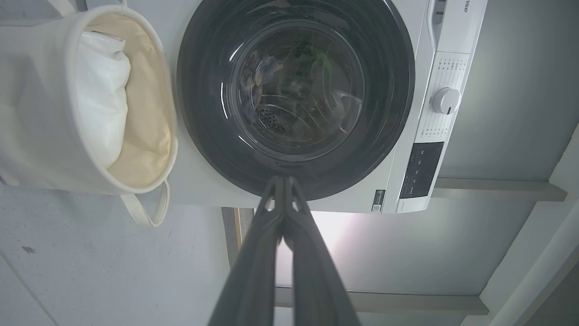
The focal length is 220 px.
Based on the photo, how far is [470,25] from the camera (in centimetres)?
40.8

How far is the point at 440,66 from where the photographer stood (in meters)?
0.443

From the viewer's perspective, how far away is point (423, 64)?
0.444 meters

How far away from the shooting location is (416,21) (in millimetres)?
410

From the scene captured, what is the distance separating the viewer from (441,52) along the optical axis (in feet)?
1.417

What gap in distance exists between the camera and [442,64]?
1.447ft

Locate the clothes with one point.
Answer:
(264, 68)
